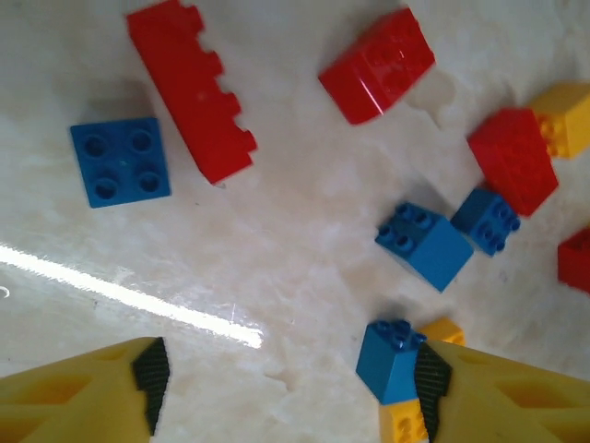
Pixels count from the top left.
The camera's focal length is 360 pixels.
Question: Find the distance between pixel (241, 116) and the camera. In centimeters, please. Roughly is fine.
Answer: 17cm

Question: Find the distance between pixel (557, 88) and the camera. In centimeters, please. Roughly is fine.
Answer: 23cm

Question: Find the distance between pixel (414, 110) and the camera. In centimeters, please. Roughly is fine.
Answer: 20cm

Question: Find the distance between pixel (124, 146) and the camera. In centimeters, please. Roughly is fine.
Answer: 14cm

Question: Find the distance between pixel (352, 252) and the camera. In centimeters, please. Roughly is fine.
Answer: 22cm

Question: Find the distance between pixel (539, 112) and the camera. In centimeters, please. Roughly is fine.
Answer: 22cm

